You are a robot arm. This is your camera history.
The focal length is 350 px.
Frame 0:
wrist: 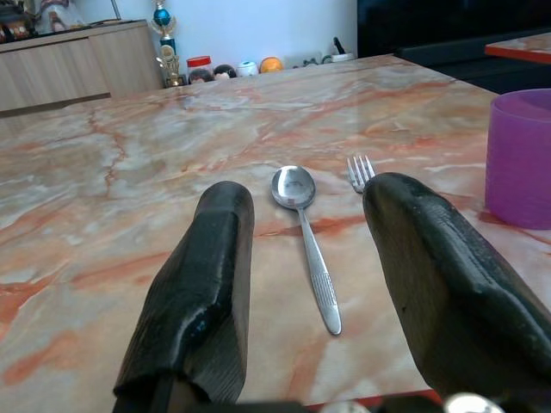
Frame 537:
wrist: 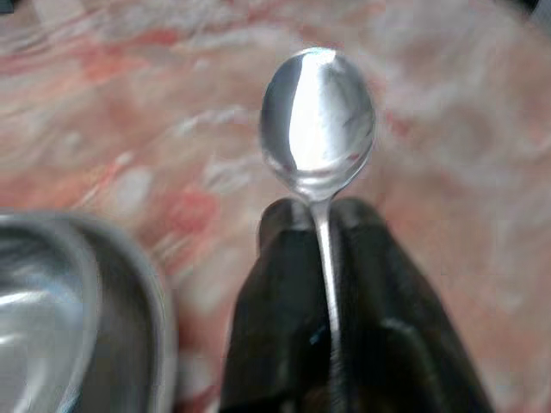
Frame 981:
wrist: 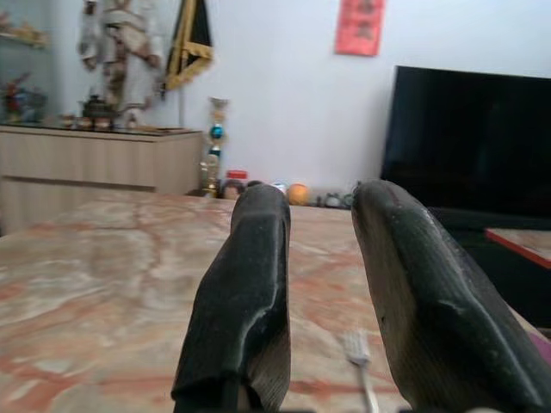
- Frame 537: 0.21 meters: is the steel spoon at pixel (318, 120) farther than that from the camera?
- no
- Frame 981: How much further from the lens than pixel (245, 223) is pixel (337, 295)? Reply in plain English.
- Pixel (337, 295) sits deeper in the scene than pixel (245, 223), by 0.393 meters.
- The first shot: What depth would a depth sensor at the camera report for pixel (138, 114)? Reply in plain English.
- The distance between the camera and pixel (138, 114) comes out to 0.728 meters.
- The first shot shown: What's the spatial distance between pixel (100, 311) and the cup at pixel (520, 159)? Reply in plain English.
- The distance separating pixel (100, 311) and the cup at pixel (520, 159) is roughly 0.268 meters.
